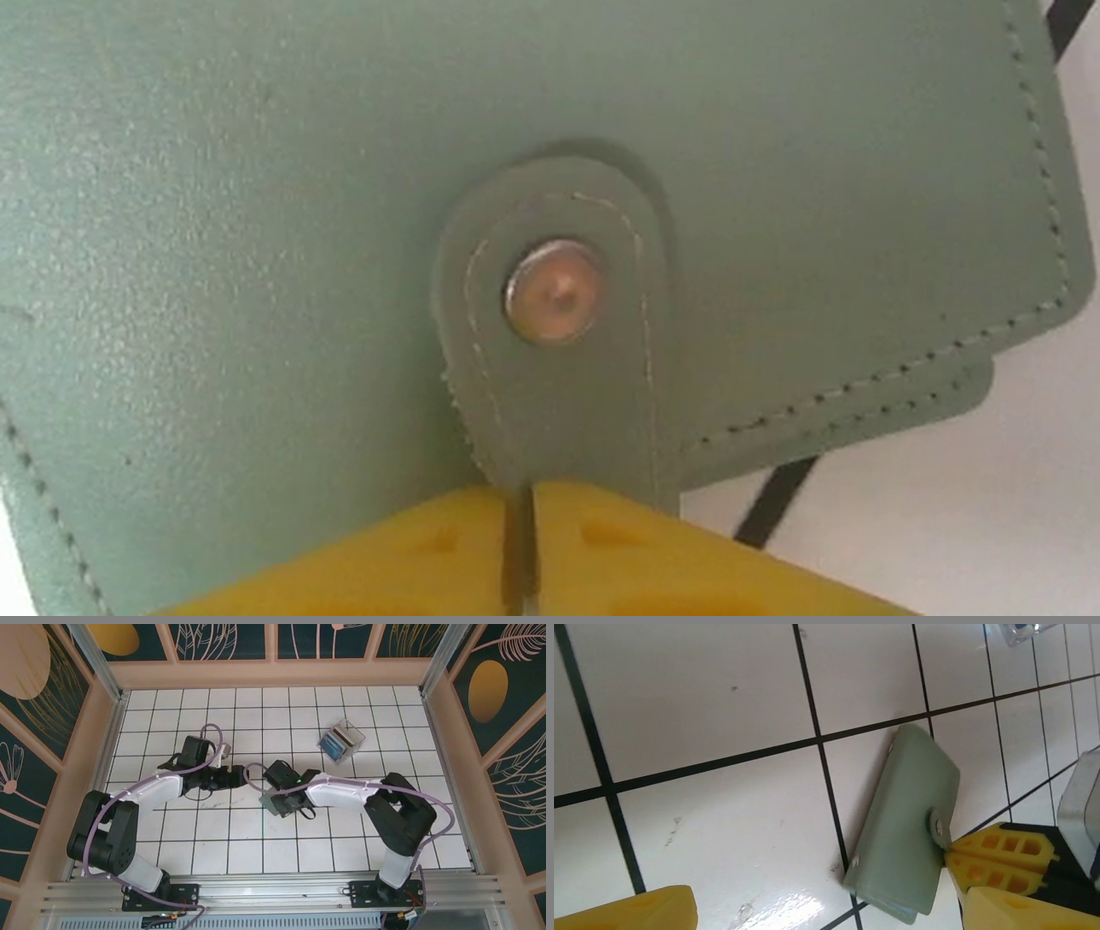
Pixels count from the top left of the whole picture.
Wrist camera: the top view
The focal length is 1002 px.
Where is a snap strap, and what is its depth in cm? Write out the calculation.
Position in the image: (553, 312)
Edges: (439, 334), (674, 330)
Size in pixels = sqrt((674 - 439)**2 + (334 - 330)**2) = 235 px
Real size ~ 2.2 cm
Distance from the camera = focal length * real size / size in pixels = 1002 * 2.2 / 235 = 9.4 cm
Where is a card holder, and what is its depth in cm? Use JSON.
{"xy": [425, 58], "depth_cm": 8.8}
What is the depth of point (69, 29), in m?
0.085
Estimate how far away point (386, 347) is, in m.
0.090
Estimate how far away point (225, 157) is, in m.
0.087
